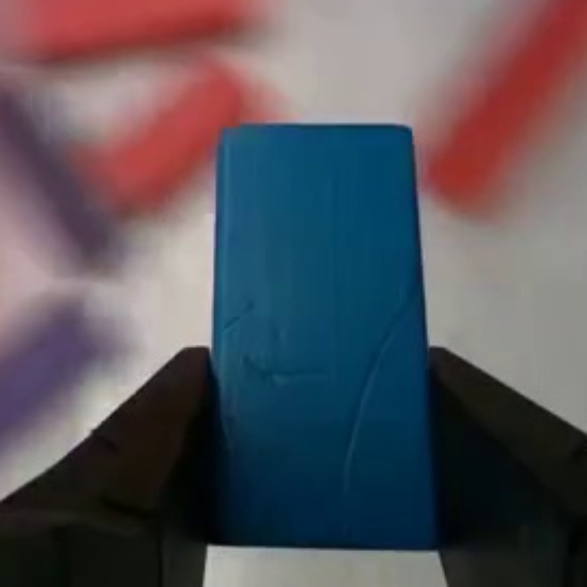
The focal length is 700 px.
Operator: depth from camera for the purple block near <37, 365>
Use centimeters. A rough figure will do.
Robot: Roughly 22 cm.
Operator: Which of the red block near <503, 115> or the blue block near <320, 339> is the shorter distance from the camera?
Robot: The blue block.
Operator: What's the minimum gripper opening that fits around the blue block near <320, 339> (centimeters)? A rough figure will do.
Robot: Roughly 3 cm.
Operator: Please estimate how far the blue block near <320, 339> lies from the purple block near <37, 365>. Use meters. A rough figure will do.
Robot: Roughly 0.15 m.
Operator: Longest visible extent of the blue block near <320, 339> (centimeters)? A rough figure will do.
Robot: Roughly 6 cm.
